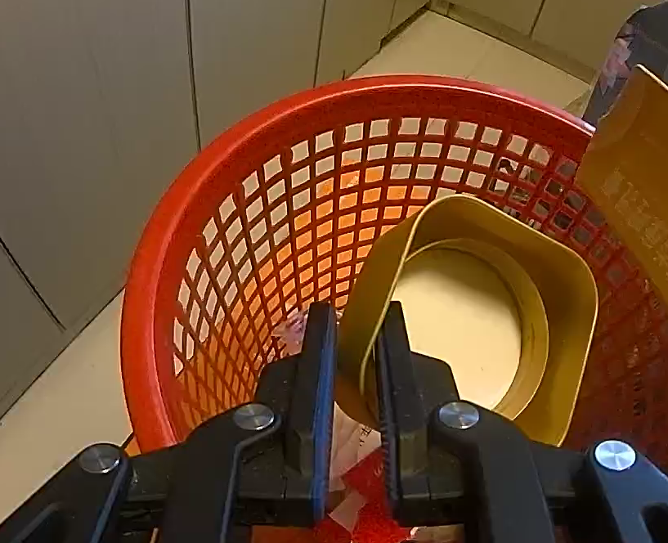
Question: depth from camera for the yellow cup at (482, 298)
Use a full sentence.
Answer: From where the picture was taken, the yellow cup at (482, 298) is about 14.1 cm away.

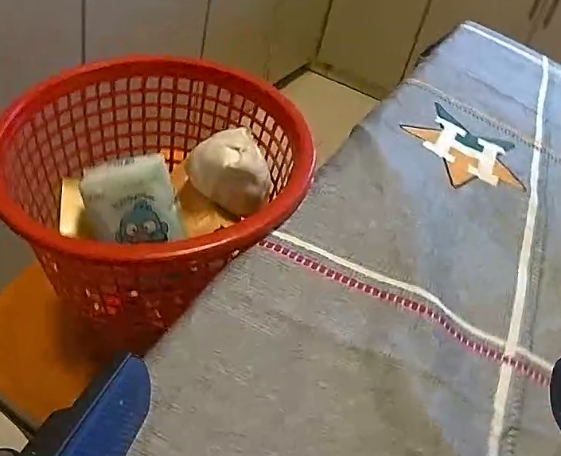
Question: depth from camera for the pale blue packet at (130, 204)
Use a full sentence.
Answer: From where the picture was taken, the pale blue packet at (130, 204) is about 27.3 cm away.

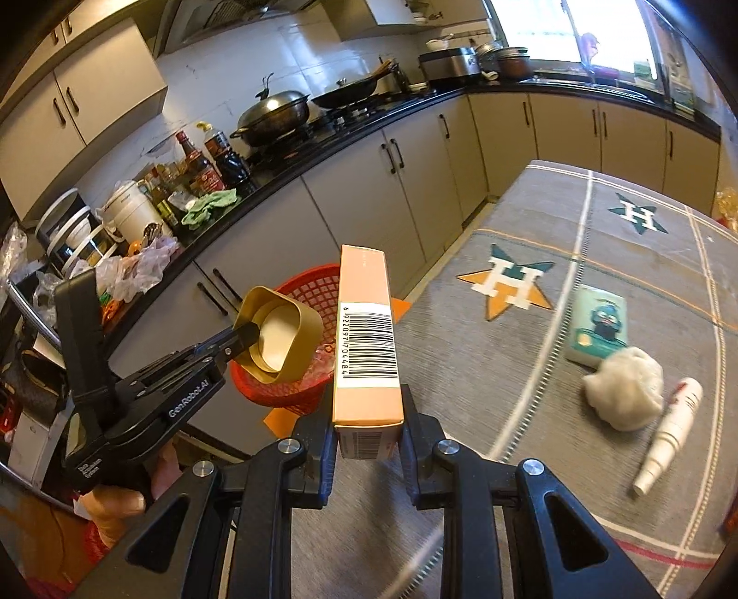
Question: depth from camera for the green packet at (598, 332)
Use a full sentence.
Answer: From where the picture was taken, the green packet at (598, 332) is about 16.7 cm away.

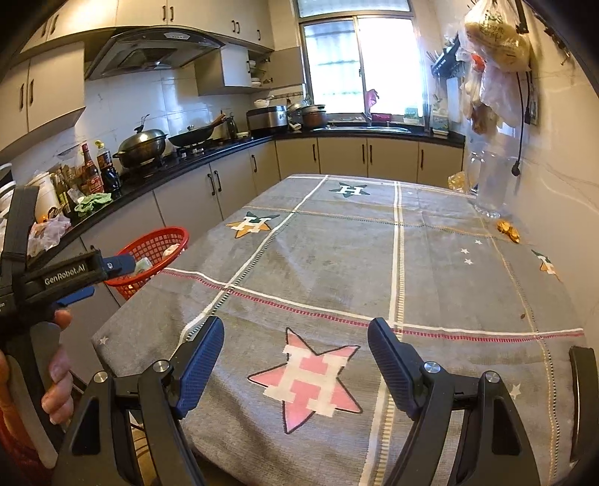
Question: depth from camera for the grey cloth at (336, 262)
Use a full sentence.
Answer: From where the picture was taken, the grey cloth at (336, 262) is about 31.9 cm away.

